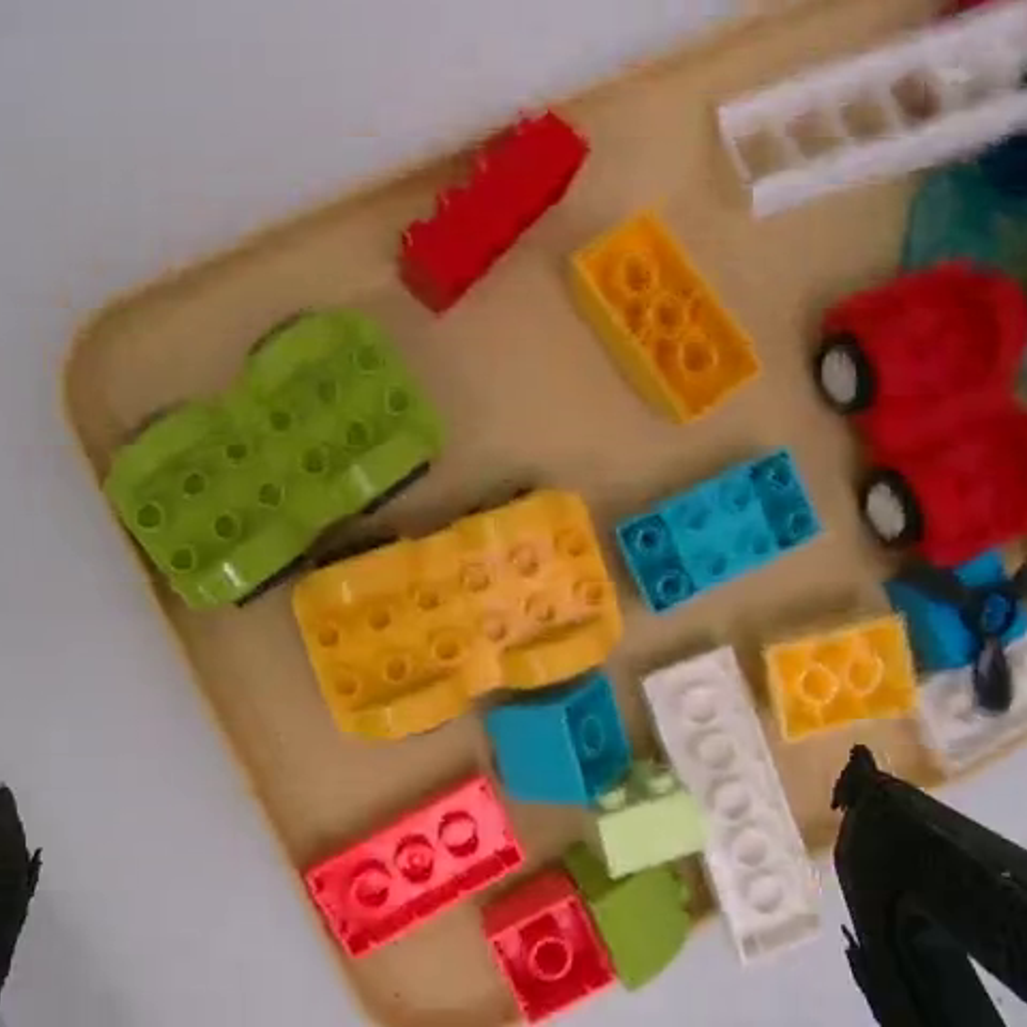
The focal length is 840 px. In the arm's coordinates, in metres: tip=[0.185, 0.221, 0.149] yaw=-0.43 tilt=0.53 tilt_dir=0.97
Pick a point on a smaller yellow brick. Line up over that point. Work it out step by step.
Smaller yellow brick: pixel (839, 677)
Where the gripper would land: (381, 672)
Error right in the picture ≈ 0.149 m
Error up in the picture ≈ -0.005 m
Picture right, in the arm's axes = (cos(yaw), sin(yaw)) = (cos(-0.43), sin(-0.43)) = (0.909, -0.417)
Picture up, in the arm's axes = (-sin(yaw), cos(yaw)) = (0.417, 0.909)
Move = error right × picture right + error up × picture up = 0.149 × (0.909, -0.417) + (-0.005) × (0.417, 0.909) = (0.133, -0.067) m
Goal = tip + move = (0.185, 0.221) + (0.133, -0.067) = (0.318, 0.154) m
Distance to move = √(0.133² + (-0.067)²) = 0.149 m
Lined up already (within 0.02 m)? 0.149 ≥ 0.02, so no
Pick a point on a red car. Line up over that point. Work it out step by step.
Red car: pixel (946, 409)
Where the gripper would land: (381, 672)
Error right in the picture ≈ 0.186 m
Error up in the picture ≈ 0.082 m
Picture right, in the arm's axes = (cos(yaw), sin(yaw)) = (cos(-0.43), sin(-0.43)) = (0.909, -0.417)
Picture up, in the arm's axes = (-sin(yaw), cos(yaw)) = (0.417, 0.909)
Move = error right × picture right + error up × picture up = 0.186 × (0.909, -0.417) + 0.082 × (0.417, 0.909) = (0.203, -0.003) m
Goal = tip + move = (0.185, 0.221) + (0.203, -0.003) = (0.388, 0.218) m
Distance to move = √(0.203² + (-0.003)²) = 0.203 m
Lined up already (within 0.02 m)? 0.203 ≥ 0.02, so no
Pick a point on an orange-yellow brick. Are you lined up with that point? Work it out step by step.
Orange-yellow brick: pixel (666, 319)
Where the gripper would land: (381, 672)
Error right in the picture ≈ 0.093 m
Error up in the picture ≈ 0.112 m
Picture right, in the arm's axes = (cos(yaw), sin(yaw)) = (cos(-0.43), sin(-0.43)) = (0.909, -0.417)
Picture up, in the arm's axes = (-sin(yaw), cos(yaw)) = (0.417, 0.909)
Move = error right × picture right + error up × picture up = 0.093 × (0.909, -0.417) + 0.112 × (0.417, 0.909) = (0.131, 0.063) m
Goal = tip + move = (0.185, 0.221) + (0.131, 0.063) = (0.316, 0.284) m
Distance to move = √(0.131² + 0.063²) = 0.145 m
Lined up (within 0.02 m)? 0.145 ≥ 0.02, so no
